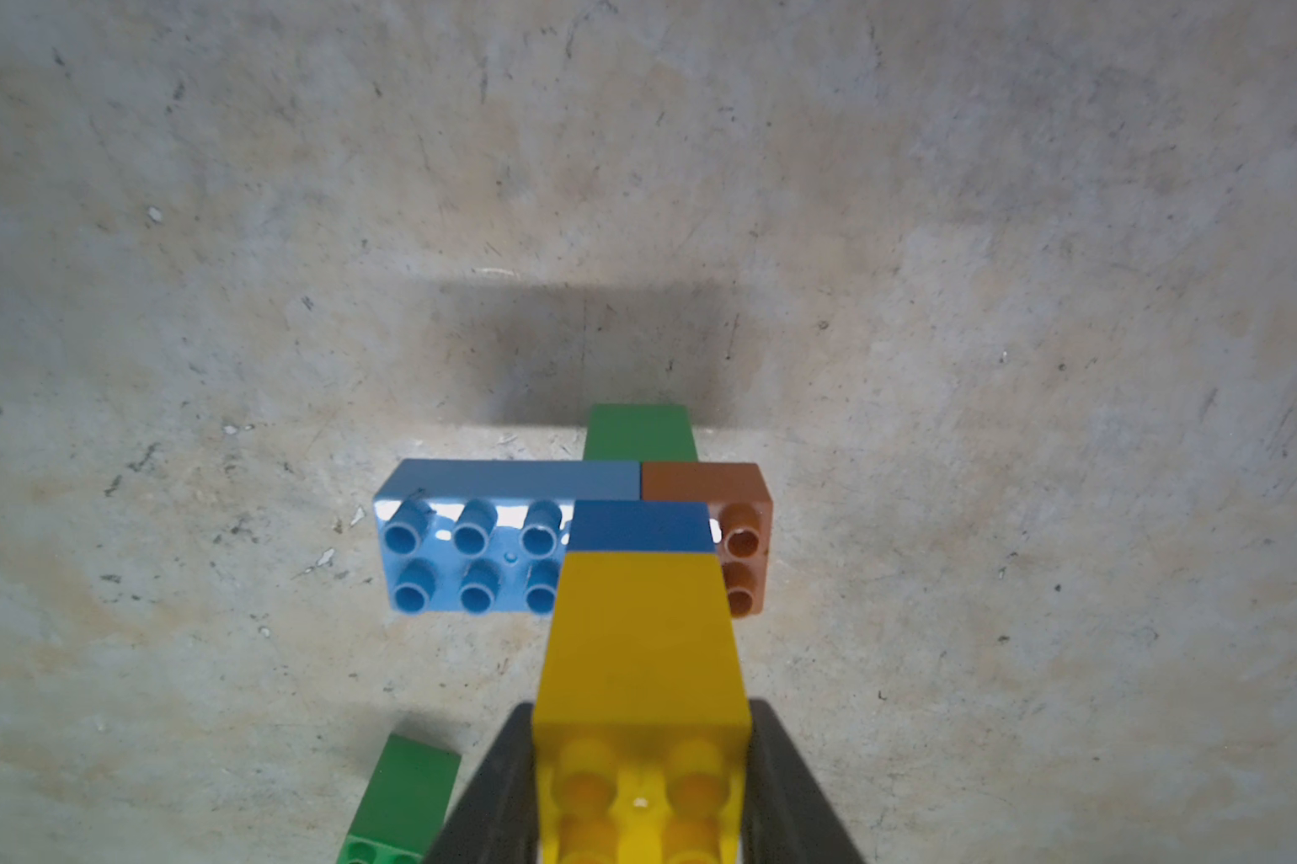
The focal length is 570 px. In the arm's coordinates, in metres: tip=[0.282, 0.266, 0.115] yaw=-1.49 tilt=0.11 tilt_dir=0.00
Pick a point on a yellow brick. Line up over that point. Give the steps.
Yellow brick: pixel (643, 722)
Spot straight below the gripper: (652, 713)
Offset right in the image ≈ -0.001 m
Offset up in the image ≈ 0.009 m
Image right, in the arm's axes = (cos(yaw), sin(yaw)) = (cos(-1.49), sin(-1.49)) = (0.081, -0.997)
Image up, in the arm's axes = (-sin(yaw), cos(yaw)) = (0.997, 0.081)
Move = offset right × image right + offset up × image up = -0.001 × (0.081, -0.997) + 0.009 × (0.997, 0.081) = (0.009, 0.002) m
Goal = tip + move = (0.282, 0.266) + (0.009, 0.002) = (0.291, 0.268) m
Length of the move = √(0.009² + 0.002²) = 0.009 m
Lined up to begin with (within 0.02 m)? 0.009 < 0.02, so yes
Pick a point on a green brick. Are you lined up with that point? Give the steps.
Green brick: pixel (632, 430)
Spot straight below the gripper: (652, 713)
Offset right in the image ≈ -0.005 m
Offset up in the image ≈ 0.008 m
Image right, in the arm's axes = (cos(yaw), sin(yaw)) = (cos(-1.49), sin(-1.49)) = (0.081, -0.997)
Image up, in the arm's axes = (-sin(yaw), cos(yaw)) = (0.997, 0.081)
Move = offset right × image right + offset up × image up = -0.005 × (0.081, -0.997) + 0.008 × (0.997, 0.081) = (0.008, 0.006) m
Goal = tip + move = (0.282, 0.266) + (0.008, 0.006) = (0.290, 0.272) m
Length of the move = √(0.008² + 0.006²) = 0.010 m
Lined up (within 0.02 m)? 0.010 < 0.02, so yes
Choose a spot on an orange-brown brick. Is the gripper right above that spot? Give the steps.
Orange-brown brick: pixel (728, 487)
Spot straight below the gripper: (652, 713)
Offset right in the image ≈ 0.020 m
Offset up in the image ≈ 0.007 m
Image right, in the arm's axes = (cos(yaw), sin(yaw)) = (cos(-1.49), sin(-1.49)) = (0.081, -0.997)
Image up, in the arm's axes = (-sin(yaw), cos(yaw)) = (0.997, 0.081)
Move = offset right × image right + offset up × image up = 0.020 × (0.081, -0.997) + 0.007 × (0.997, 0.081) = (0.009, -0.019) m
Goal = tip + move = (0.282, 0.266) + (0.009, -0.019) = (0.291, 0.247) m
Length of the move = √(0.009² + (-0.019)²) = 0.021 m
Lined up (within 0.02 m)? 0.021 ≥ 0.02, so no
